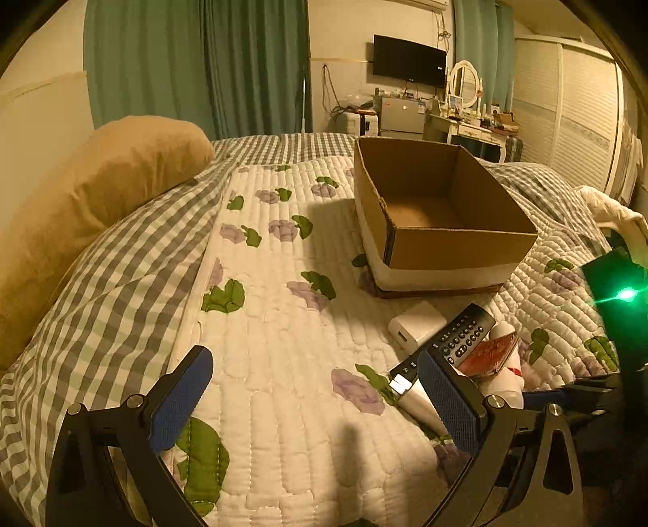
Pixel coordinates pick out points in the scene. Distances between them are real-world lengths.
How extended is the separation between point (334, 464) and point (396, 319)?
159 mm

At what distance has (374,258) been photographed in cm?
26.1

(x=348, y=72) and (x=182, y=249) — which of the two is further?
(x=348, y=72)

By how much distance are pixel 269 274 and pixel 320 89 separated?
2.304 m

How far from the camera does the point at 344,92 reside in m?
1.799

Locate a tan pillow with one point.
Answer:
(93, 194)

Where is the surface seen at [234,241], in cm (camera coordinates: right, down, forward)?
(-8.8, -4.0, 26.4)

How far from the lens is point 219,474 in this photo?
8.3cm

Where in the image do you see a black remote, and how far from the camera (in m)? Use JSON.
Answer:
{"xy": [457, 336], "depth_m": 0.225}

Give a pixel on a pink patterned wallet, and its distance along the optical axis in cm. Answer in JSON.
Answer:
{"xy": [490, 353], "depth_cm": 18.5}

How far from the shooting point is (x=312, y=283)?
0.273m

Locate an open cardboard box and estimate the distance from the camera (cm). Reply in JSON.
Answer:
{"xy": [441, 238], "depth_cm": 20.3}

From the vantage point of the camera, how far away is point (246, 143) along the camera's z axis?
592mm

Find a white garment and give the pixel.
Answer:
(611, 211)

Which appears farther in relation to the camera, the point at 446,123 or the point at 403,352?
the point at 446,123

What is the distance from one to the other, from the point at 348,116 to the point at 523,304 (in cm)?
189.9

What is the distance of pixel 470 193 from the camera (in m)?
0.323

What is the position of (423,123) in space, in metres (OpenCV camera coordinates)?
(0.937, -1.329, 1.698)

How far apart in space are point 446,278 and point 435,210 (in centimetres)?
18.8

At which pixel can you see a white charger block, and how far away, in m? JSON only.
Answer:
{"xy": [416, 323], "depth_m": 0.231}

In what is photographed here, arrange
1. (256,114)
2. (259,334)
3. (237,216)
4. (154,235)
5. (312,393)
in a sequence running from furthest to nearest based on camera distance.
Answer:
(256,114) > (237,216) > (154,235) > (259,334) > (312,393)

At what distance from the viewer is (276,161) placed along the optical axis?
52.2cm

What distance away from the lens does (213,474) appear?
0.082 m
